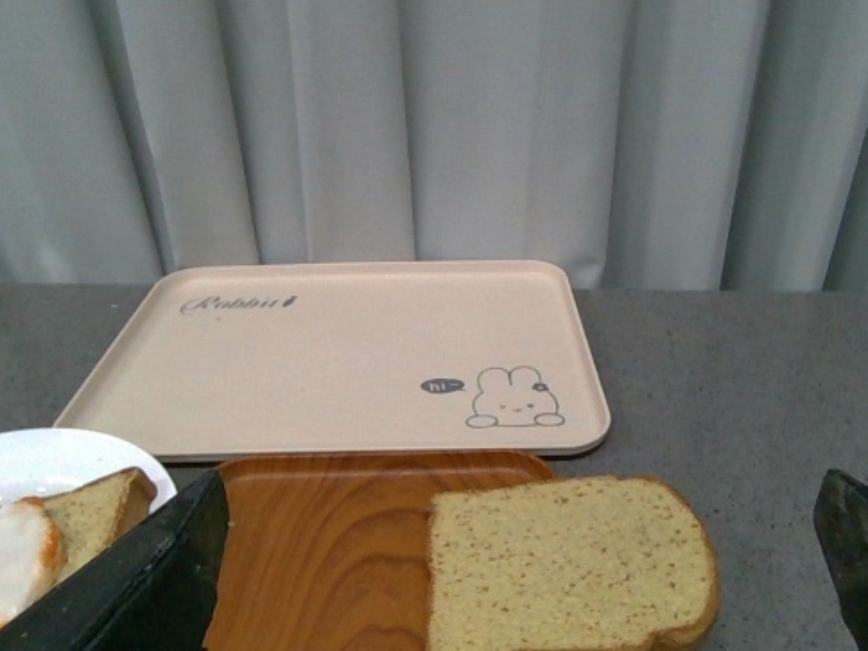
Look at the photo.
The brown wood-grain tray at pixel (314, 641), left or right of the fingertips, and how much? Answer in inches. Probably 2.9 in left.
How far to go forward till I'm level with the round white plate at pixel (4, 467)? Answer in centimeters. Estimated 25.3 cm.
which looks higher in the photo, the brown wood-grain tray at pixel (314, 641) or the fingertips In the photo, the fingertips appear higher than the brown wood-grain tray at pixel (314, 641).
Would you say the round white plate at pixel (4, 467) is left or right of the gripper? Left!
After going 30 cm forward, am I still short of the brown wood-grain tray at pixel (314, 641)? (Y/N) N.
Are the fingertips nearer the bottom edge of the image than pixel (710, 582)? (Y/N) N.
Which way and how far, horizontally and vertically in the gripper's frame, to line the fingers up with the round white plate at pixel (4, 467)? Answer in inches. Move 11.0 in left and 8.6 in down.
